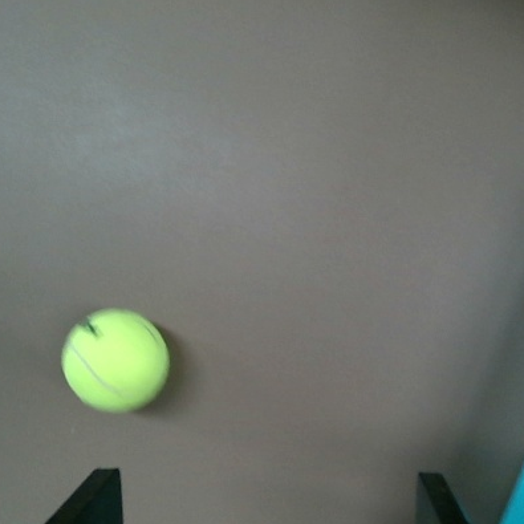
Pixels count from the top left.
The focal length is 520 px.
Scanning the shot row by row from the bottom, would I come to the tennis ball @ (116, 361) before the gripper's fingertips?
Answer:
no
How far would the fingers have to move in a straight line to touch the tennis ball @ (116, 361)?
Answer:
0.19m
